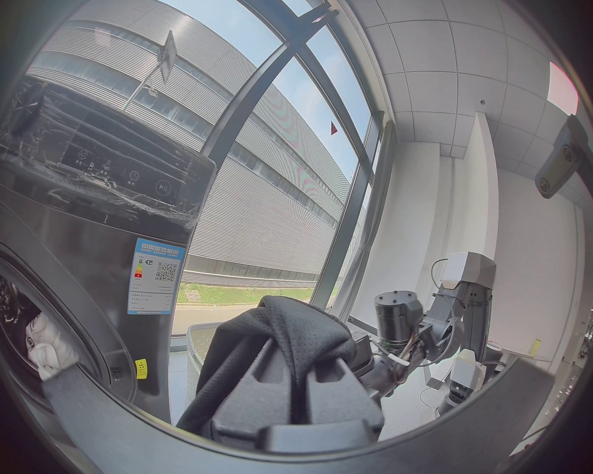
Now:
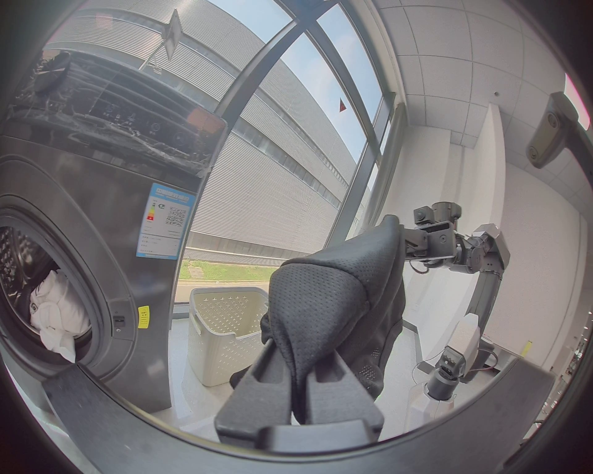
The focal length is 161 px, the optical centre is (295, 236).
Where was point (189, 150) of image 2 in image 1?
[174, 200]
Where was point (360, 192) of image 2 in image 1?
[355, 211]
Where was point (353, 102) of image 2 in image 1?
[344, 124]
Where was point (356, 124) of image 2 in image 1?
[348, 145]
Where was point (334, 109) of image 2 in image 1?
[325, 131]
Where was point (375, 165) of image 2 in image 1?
[369, 184]
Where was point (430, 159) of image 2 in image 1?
[422, 173]
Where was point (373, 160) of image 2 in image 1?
[366, 179]
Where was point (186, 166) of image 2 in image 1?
[172, 218]
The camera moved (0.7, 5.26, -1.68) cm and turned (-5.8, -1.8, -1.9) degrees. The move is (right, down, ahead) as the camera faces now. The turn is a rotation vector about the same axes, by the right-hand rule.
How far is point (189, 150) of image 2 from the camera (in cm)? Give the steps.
Same point in image 1: (174, 200)
Lens distortion: too large to triangulate
Depth by eye ≈ 17.7 cm
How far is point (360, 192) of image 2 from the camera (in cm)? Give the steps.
Same point in image 1: (355, 211)
Lens distortion: small
Corrected for the turn = (355, 211) rotated by (5.8, 1.8, 1.9) degrees = (363, 196)
Parallax in y = 196 - 192 = 4 px, too small to triangulate
Depth by eye ≈ 152.8 cm
